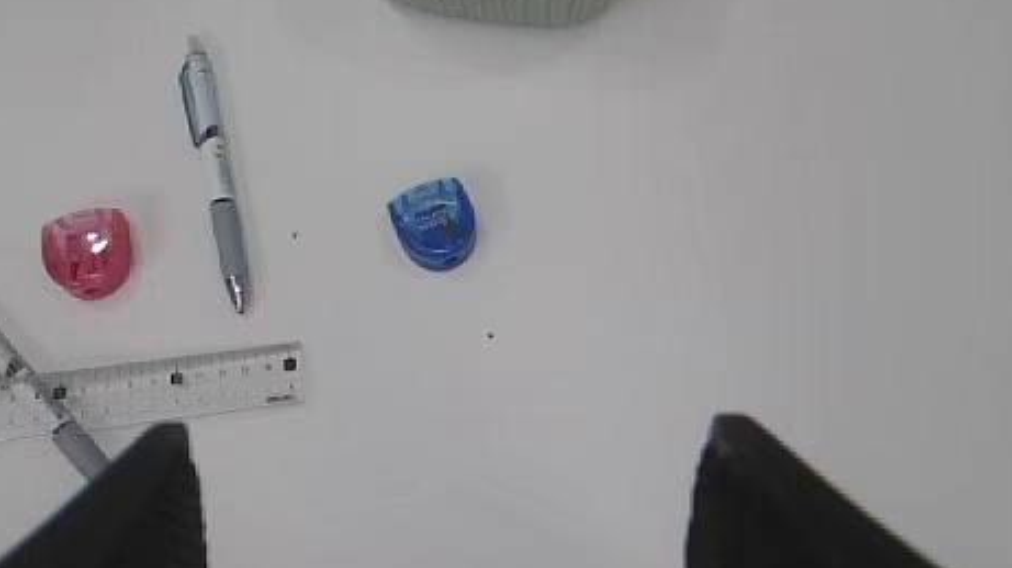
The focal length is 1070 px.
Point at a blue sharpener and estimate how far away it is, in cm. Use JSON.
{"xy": [429, 222], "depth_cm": 48.5}
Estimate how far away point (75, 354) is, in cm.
49.2
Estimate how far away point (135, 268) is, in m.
0.506
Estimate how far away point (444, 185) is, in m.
0.496
